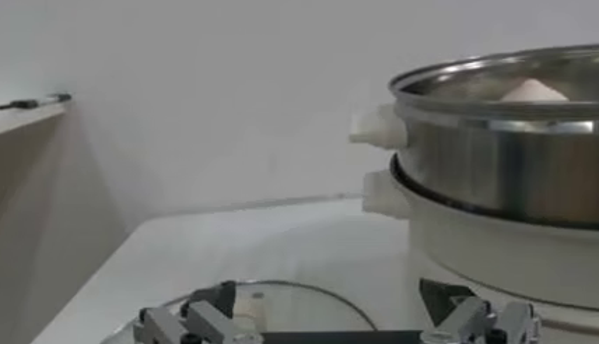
Q: Along the viewing direction, how far away is the surface at (x=259, y=81)?
A: 27.8 inches.
Q: How far back from the lens is the surface at (x=115, y=241)?
A: 31.6 inches.
Q: For this image, determine the depth of the surface at (x=247, y=171).
A: 29.6 inches.
